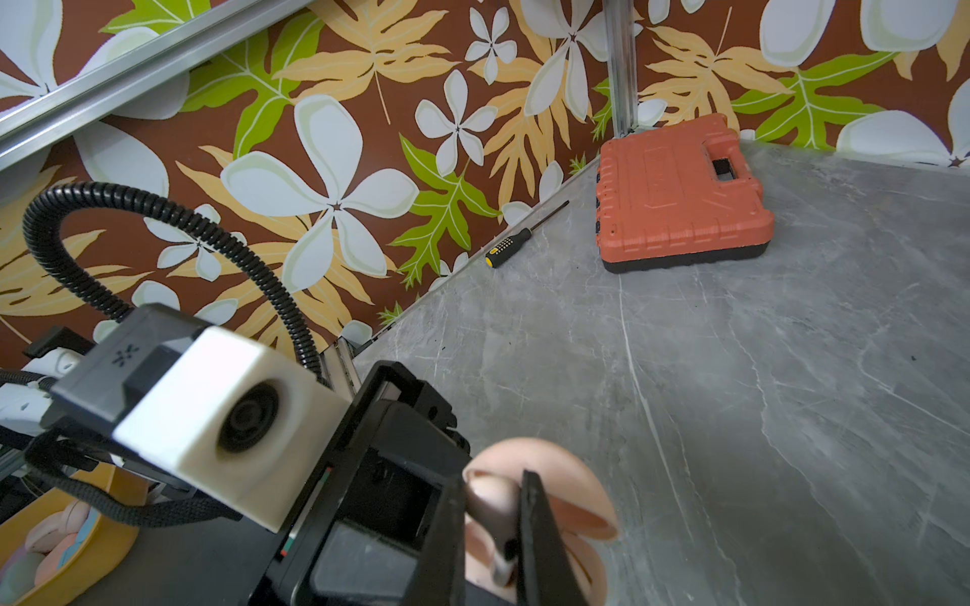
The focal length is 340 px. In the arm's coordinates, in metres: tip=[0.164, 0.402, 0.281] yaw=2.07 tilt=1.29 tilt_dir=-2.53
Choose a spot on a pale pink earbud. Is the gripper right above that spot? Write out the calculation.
Pale pink earbud: pixel (486, 498)
Spot straight below the gripper: below the picture
Gap right in the picture ≈ -0.002 m
Gap up in the picture ≈ 0.001 m
Picture right, in the arm's axes = (cos(yaw), sin(yaw)) = (cos(2.07), sin(2.07)) = (-0.479, 0.878)
Picture up, in the arm's axes = (-sin(yaw), cos(yaw)) = (-0.878, -0.479)
Move = gap right × picture right + gap up × picture up = -0.002 × (-0.479, 0.878) + 0.001 × (-0.878, -0.479) = (0.000, -0.002) m
Goal = tip + move = (0.164, 0.402) + (0.000, -0.002) = (0.164, 0.400) m
Length of the move = √(0.000² + (-0.002)²) = 0.002 m
Lined up (within 0.02 m)? 0.002 < 0.02, so yes
